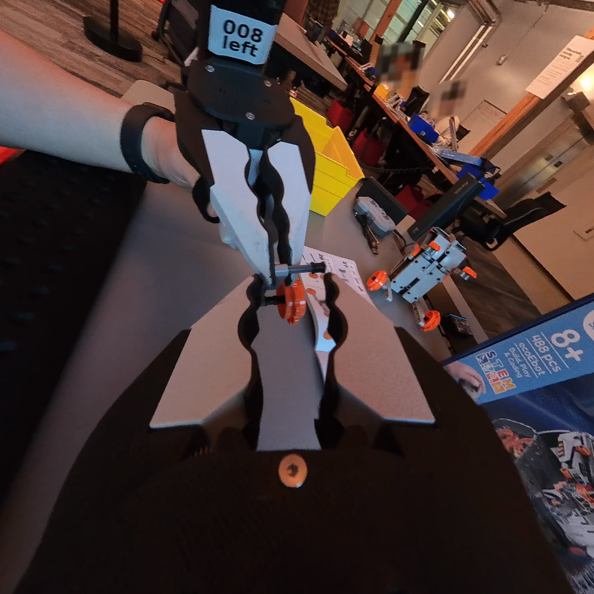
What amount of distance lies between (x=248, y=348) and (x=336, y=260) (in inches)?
13.93

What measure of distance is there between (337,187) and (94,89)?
1.098ft

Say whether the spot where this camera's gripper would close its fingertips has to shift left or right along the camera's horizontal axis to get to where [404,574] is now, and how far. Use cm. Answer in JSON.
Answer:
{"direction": "right", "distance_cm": 1.8}

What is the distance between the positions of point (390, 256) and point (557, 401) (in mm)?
352

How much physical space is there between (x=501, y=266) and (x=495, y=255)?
35.2cm

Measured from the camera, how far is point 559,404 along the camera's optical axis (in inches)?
9.80

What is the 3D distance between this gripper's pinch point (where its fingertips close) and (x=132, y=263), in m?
0.183

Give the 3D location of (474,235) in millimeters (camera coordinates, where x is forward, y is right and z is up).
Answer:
(2724, 1936, 668)

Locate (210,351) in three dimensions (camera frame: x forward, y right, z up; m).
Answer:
(0.083, -0.029, -0.018)

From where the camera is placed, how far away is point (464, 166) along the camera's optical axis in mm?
2031

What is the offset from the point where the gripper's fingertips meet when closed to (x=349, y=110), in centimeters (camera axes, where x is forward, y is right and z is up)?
(358.3, 78.3, 278.1)

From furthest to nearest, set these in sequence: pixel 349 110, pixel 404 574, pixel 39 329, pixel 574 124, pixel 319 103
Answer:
pixel 574 124 → pixel 319 103 → pixel 349 110 → pixel 39 329 → pixel 404 574

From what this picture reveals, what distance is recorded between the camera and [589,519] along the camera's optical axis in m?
0.217

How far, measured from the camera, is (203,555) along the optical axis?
1.58 inches

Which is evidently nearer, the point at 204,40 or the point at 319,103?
the point at 204,40

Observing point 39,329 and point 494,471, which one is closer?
point 494,471

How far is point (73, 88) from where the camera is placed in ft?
0.677

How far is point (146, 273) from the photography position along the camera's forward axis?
244 mm

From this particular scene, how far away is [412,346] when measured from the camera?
85 millimetres

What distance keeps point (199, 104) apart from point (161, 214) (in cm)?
17.6

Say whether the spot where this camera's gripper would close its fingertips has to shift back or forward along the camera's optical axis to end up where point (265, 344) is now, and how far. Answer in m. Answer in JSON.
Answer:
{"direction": "forward", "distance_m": 0.111}

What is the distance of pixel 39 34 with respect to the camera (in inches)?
62.91

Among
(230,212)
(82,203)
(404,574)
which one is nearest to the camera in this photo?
(404,574)

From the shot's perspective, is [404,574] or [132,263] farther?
[132,263]

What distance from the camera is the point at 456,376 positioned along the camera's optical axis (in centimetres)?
34.2

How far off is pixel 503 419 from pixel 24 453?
1.378ft

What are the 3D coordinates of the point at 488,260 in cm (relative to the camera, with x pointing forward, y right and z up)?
(399.5, 307.2, 58.8)
